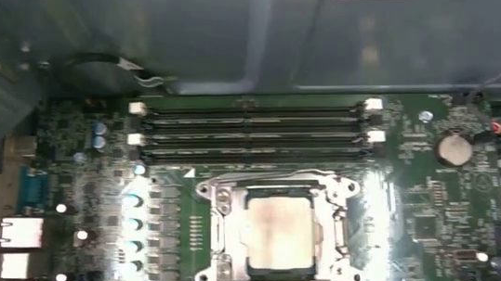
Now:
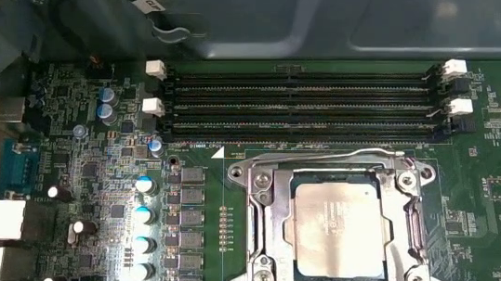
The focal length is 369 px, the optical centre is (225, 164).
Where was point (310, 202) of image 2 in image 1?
[260, 212]
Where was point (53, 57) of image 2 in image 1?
[55, 96]
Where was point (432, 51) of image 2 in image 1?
[360, 87]
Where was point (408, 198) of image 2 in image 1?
[336, 208]
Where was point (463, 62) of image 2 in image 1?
[380, 100]
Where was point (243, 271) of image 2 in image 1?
[208, 265]
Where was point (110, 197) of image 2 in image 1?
[105, 209]
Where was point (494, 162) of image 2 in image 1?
[405, 177]
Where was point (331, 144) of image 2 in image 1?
[278, 164]
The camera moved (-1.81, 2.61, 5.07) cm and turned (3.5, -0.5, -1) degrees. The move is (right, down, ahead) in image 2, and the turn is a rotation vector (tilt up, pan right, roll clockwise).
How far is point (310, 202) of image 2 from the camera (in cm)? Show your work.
Same point in image 1: (260, 212)
Lens distortion: small
Without the rotation = (260, 212) rotated by (-3.5, 0.5, 1) degrees = (263, 236)
Parallax in x = 263 - 310 = -47 px
Pixels from centre = 263 - 225 = 38 px
Depth = (focal length · move right - pixels from centre · move ahead) / parallax = (369 · (-1.81) - 38 · 5.07) / (-47) = (-667.89 - 192.66) / (-47) = -860.55 / (-47) = 18.3 cm
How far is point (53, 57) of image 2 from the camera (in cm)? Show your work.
Same point in image 1: (55, 96)
Lens distortion: small
Without the rotation = (55, 96) rotated by (-3.5, 0.5, 1) degrees = (61, 116)
Parallax in y = 116 - 57 = 59 px
Pixels from centre = 116 - 164 = -48 px
Depth = (focal length · move down - pixels from centre · move ahead) / parallax = (369 · 2.61 - (-48) · 5.07) / 59 = (963.09 - (-243.36)) / 59 = 1206.45 / 59 = 20.4 cm
